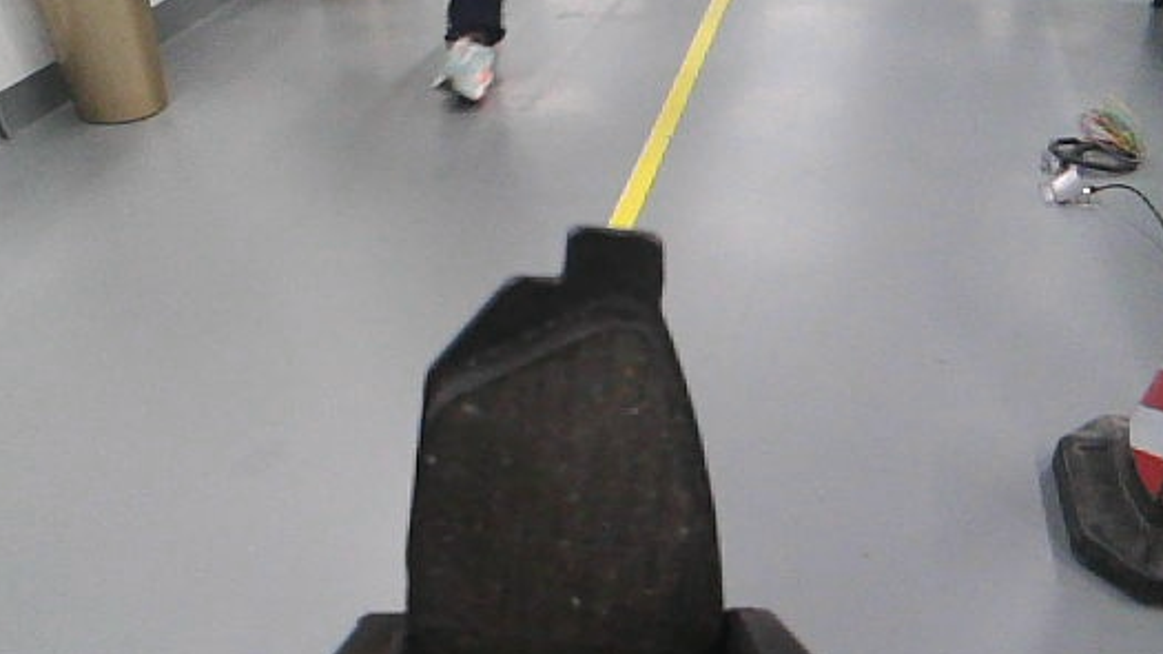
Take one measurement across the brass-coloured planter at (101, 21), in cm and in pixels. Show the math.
Real size ≈ 25.7 cm
Edge pixels: (50, 32), (152, 12)
Apparent size = √((152 − 50)² + (32 − 12)²) = 104 px
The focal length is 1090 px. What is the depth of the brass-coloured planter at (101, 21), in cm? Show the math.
Depth = focal length × real size ÷ apparent size = 1090 × 25.7 ÷ 104 = 269.4 cm
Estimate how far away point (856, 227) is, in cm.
238.4
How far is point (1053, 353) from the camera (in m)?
1.978
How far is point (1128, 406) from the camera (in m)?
1.847
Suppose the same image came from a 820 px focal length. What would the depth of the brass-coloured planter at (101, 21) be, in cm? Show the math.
Depth = focal length × real size ÷ apparent size = 820 × 25.7 ÷ 104 = 202.6 cm
